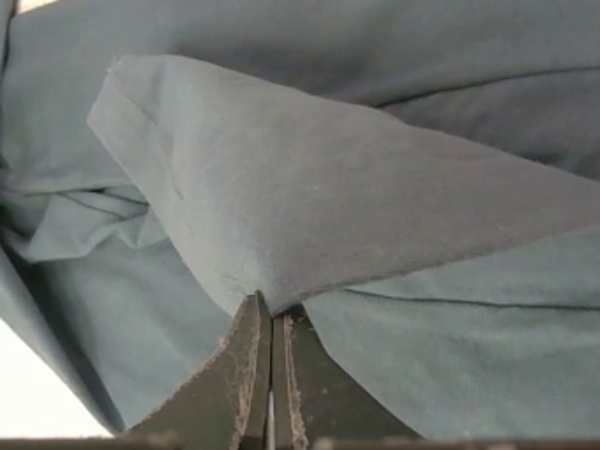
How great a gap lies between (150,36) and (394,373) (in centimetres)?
19.1

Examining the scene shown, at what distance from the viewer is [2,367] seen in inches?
17.10

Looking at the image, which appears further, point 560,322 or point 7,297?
point 7,297

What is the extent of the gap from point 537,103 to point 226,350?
154 millimetres

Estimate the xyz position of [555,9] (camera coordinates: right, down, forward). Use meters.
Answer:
(0.080, -0.068, 0.217)

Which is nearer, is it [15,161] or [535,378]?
[535,378]

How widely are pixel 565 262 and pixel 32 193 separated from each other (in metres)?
0.278

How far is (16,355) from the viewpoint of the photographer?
0.423 meters

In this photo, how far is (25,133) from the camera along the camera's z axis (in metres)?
0.380

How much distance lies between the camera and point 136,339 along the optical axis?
0.345 metres

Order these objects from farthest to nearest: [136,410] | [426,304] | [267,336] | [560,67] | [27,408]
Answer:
1. [27,408]
2. [136,410]
3. [426,304]
4. [560,67]
5. [267,336]

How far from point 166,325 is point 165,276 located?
2.4cm

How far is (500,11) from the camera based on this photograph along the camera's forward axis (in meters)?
0.227

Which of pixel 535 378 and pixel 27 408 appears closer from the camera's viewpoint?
pixel 535 378

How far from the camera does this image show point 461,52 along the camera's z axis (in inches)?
9.31

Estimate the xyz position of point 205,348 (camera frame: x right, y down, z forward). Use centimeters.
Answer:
(-4.3, 5.7, 31.7)

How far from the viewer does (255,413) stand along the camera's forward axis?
3.37 inches

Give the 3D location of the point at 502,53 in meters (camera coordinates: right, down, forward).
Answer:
(0.067, -0.057, 0.228)

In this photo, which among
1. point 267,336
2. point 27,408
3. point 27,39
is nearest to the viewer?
point 267,336

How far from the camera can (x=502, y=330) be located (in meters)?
0.237

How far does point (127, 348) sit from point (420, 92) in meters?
0.199

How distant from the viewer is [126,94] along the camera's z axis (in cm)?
31.4

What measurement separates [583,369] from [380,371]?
0.248 ft
